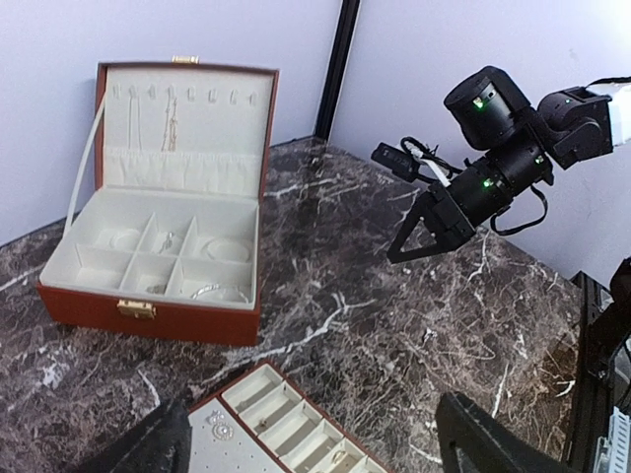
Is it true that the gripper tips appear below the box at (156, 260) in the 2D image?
Yes
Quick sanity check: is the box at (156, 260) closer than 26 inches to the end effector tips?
Yes
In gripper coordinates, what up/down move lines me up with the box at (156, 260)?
Down by 3.2 inches
